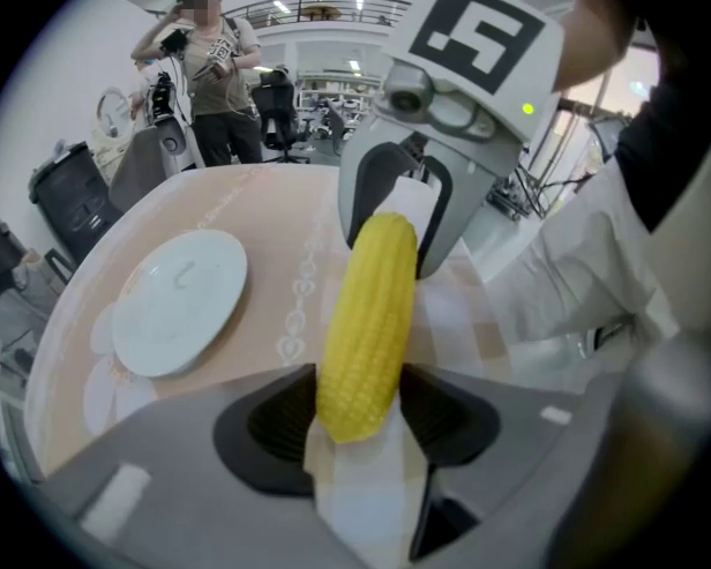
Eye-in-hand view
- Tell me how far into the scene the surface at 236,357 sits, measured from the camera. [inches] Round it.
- roughly 4 inches
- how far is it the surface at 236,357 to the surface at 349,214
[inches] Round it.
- roughly 6 inches
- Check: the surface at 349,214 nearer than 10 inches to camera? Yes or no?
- yes
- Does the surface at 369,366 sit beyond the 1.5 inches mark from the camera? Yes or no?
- yes
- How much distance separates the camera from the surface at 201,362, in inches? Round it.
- roughly 4 inches
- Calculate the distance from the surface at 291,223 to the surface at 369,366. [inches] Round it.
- roughly 7 inches
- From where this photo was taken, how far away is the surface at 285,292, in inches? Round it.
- roughly 5 inches
